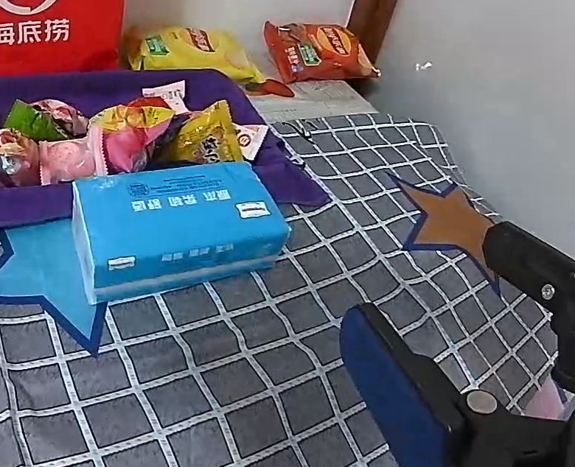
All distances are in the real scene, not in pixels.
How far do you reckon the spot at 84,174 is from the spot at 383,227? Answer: 30.3 centimetres
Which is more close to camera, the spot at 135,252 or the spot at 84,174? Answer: The spot at 135,252
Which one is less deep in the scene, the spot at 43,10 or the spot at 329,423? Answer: The spot at 329,423
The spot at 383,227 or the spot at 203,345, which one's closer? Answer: The spot at 203,345
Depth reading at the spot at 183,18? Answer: 61.1 centimetres
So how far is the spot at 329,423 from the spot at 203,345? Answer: 11.1 centimetres
